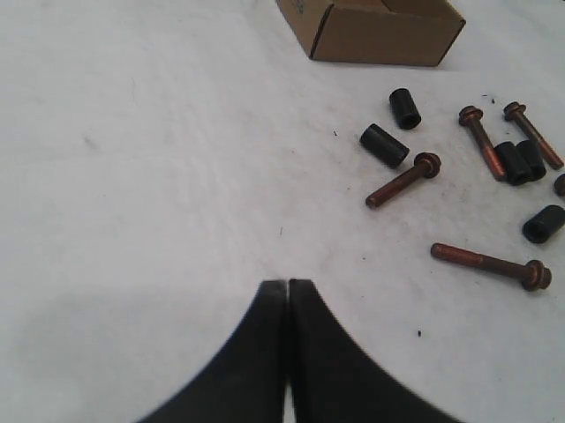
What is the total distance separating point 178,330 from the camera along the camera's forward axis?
19.5cm

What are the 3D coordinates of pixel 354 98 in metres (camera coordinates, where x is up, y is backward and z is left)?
(0.080, -0.367, -0.060)

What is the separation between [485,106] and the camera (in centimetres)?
42.8

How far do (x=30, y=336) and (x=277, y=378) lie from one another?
14.3 centimetres

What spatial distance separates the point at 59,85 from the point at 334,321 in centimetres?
25.2

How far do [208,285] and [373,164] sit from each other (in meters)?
0.160

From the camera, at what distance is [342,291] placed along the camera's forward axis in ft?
0.774

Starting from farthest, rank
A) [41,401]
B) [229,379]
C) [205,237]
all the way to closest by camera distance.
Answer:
[205,237]
[41,401]
[229,379]

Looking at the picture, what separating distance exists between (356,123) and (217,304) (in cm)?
19.5

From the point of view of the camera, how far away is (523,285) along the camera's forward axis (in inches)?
11.01

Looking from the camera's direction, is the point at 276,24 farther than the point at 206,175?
Yes

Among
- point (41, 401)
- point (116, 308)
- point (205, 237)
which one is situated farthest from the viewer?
point (205, 237)

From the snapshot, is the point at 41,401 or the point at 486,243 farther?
the point at 486,243

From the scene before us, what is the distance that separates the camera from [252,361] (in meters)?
0.078

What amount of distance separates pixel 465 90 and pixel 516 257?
20.3 cm

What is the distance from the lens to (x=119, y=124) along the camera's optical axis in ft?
0.871

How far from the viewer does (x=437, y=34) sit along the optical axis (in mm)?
402

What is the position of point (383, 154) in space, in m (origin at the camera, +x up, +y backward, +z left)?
(0.027, -0.313, -0.072)

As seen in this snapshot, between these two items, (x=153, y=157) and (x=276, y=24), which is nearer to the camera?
(x=153, y=157)

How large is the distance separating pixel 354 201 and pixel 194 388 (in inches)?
8.85

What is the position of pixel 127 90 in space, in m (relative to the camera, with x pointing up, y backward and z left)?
(0.068, -0.289, 0.102)

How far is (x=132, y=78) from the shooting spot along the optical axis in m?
0.297

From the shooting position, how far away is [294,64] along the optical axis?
373mm
